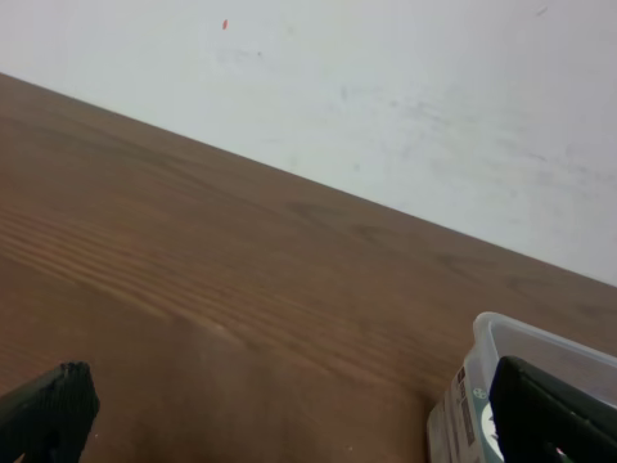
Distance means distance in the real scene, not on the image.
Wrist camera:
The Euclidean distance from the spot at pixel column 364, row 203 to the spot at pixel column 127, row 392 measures 438 millimetres.
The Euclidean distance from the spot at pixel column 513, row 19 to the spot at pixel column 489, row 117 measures 115 millimetres.
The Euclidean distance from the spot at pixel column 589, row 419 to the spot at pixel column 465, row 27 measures 544 millimetres.
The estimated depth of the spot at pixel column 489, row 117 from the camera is 559 millimetres.
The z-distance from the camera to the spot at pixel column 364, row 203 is 622 millimetres.
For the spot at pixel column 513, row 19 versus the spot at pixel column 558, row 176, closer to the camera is the spot at pixel column 513, row 19.
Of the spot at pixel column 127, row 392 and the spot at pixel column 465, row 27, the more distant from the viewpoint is the spot at pixel column 465, row 27.
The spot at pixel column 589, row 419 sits 68 millimetres from the camera.
